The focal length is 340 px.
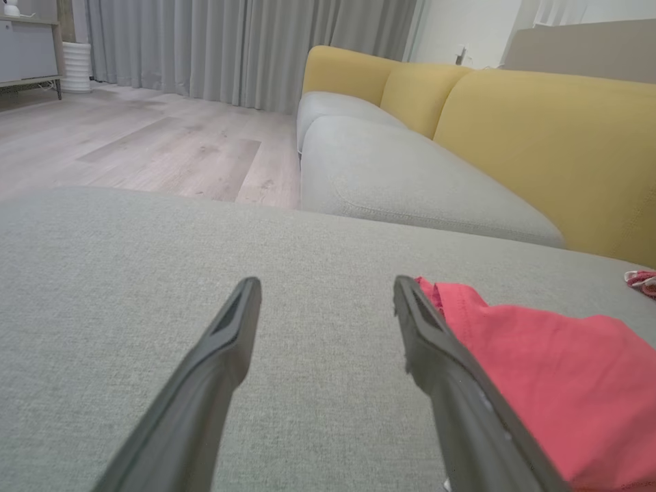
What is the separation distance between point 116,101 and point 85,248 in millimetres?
2959

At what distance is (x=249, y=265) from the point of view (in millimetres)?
311

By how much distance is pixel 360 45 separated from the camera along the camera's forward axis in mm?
3316

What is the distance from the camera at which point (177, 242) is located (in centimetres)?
32.9

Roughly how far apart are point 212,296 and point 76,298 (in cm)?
9.7

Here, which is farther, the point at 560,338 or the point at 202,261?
the point at 202,261

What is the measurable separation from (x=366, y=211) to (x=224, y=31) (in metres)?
3.377

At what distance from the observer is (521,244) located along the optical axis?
522 millimetres

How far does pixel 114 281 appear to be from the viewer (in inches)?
10.41

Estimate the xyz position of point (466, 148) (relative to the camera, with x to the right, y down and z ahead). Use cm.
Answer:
(53.9, -38.2, 131.8)

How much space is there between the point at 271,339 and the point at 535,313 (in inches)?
7.83

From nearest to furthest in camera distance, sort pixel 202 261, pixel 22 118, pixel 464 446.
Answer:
pixel 464 446
pixel 202 261
pixel 22 118

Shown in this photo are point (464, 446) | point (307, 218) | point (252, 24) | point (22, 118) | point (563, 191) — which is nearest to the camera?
point (464, 446)

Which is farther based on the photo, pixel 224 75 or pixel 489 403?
pixel 224 75

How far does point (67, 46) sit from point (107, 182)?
197.4cm

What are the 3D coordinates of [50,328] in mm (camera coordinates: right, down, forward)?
(-187, 55, 215)

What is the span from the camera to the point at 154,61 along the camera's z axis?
128.66 inches

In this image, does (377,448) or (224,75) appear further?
(224,75)

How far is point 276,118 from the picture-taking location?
3.212 metres

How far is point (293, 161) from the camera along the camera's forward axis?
205.0 centimetres

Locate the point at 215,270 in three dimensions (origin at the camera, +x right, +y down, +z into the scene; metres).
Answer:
(-0.100, 0.022, 0.296)

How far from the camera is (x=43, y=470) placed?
148 mm

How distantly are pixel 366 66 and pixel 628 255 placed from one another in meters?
2.388
